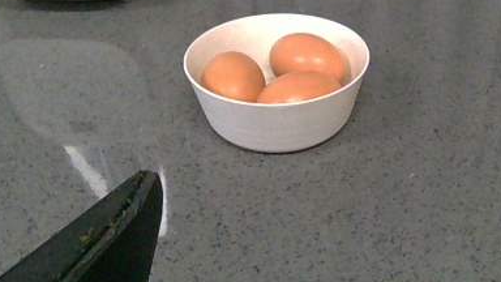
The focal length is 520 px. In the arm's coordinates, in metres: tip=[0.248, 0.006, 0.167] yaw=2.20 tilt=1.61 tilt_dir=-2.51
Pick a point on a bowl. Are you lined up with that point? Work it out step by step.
Bowl: pixel (281, 120)
Spot straight below the gripper: below the image
Offset right in the image ≈ -0.034 m
Offset up in the image ≈ 0.169 m
Image right, in the arm's axes = (cos(yaw), sin(yaw)) = (cos(2.20), sin(2.20)) = (-0.589, 0.808)
Image up, in the arm's axes = (-sin(yaw), cos(yaw)) = (-0.808, -0.589)
Move = offset right × image right + offset up × image up = -0.034 × (-0.589, 0.808) + 0.169 × (-0.808, -0.589) = (-0.117, -0.127) m
Goal = tip + move = (0.248, 0.006) + (-0.117, -0.127) = (0.131, -0.121) m
Distance to move = √((-0.117)² + (-0.127)²) = 0.173 m
Lined up (within 0.02 m)? 0.173 ≥ 0.02, so no
